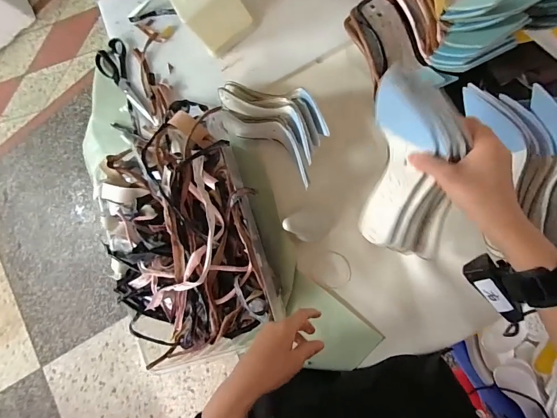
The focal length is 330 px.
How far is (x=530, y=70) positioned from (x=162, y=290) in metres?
0.674

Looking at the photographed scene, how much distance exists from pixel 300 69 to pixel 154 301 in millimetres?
483

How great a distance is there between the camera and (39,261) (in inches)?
64.43

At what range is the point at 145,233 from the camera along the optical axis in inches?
22.48

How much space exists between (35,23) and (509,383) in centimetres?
255.3

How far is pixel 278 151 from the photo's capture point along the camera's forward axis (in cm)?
59.9

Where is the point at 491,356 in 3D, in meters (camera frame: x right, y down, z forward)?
(0.667, 0.464, 1.020)

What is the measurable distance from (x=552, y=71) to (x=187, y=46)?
637mm

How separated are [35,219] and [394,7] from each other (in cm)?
182.8

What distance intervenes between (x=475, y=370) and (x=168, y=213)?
1.031 metres

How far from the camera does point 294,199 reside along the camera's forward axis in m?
0.595

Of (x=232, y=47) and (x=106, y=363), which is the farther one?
(x=106, y=363)

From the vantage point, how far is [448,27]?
440mm

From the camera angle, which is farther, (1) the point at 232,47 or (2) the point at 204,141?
(1) the point at 232,47

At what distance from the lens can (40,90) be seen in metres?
1.699

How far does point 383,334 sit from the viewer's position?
552 mm

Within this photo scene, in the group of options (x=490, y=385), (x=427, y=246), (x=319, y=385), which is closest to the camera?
(x=427, y=246)

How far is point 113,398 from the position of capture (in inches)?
60.05

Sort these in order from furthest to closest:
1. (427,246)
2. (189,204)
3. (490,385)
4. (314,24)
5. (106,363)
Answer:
(106,363)
(490,385)
(314,24)
(189,204)
(427,246)

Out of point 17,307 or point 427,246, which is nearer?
point 427,246

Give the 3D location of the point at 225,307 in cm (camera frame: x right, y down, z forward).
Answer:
(-8.7, 16.3, 56.0)

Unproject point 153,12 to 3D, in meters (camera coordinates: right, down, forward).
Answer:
(-0.257, -0.405, 0.699)

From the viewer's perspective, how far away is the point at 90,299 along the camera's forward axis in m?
1.581
